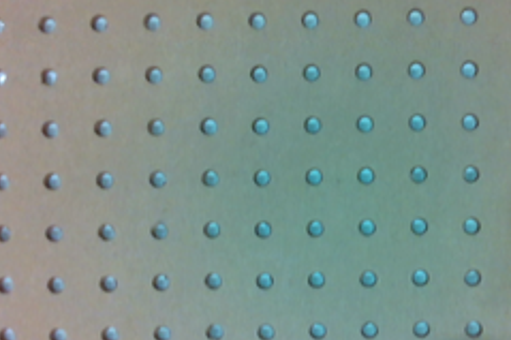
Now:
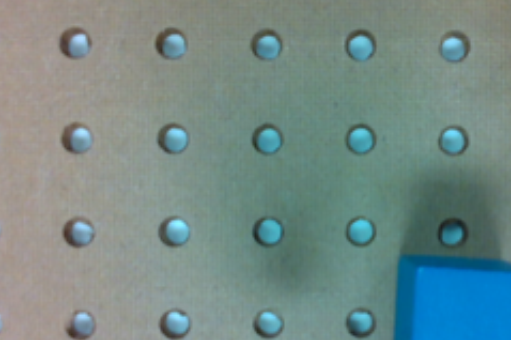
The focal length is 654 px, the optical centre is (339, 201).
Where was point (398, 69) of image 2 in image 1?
[442, 290]
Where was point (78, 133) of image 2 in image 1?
[266, 328]
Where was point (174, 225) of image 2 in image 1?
out of view
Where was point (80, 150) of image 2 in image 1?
[267, 337]
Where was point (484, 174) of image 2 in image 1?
out of view
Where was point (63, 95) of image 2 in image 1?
[258, 309]
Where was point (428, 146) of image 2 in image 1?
[459, 332]
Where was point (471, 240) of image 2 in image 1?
out of view
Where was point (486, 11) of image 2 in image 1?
[490, 258]
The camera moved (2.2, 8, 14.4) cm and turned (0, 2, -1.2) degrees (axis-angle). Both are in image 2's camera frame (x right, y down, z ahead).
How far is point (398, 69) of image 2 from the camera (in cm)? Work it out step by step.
In image 1: (442, 290)
Lens distortion: small
Corrected for the turn = (442, 290) rotated by (0, -2, 1.2) degrees = (417, 291)
Shift in y = 291 − 69 = 222 px
Pixels from centre = 291 − 201 = 90 px
Depth = (focal length × move down − pixels from centre × move ahead) ÷ shift = (654 × 8 − 90 × 14.4) ÷ 222 = (5232 − 1296) ÷ 222 = 3936 ÷ 222 = 17.7 cm
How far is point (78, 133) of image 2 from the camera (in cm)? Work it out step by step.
In image 1: (266, 328)
Lens distortion: small
Corrected for the turn = (266, 328) rotated by (0, -2, 1.2) degrees = (240, 327)
Shift in y = 327 − 133 = 194 px
Pixels from centre = 327 − 201 = 126 px
Depth = (focal length × move down − pixels from centre × move ahead) ÷ shift = (654 × 8 − 126 × 14.4) ÷ 194 = (5232 − 1814.4) ÷ 194 = 3417.6 ÷ 194 = 17.6 cm
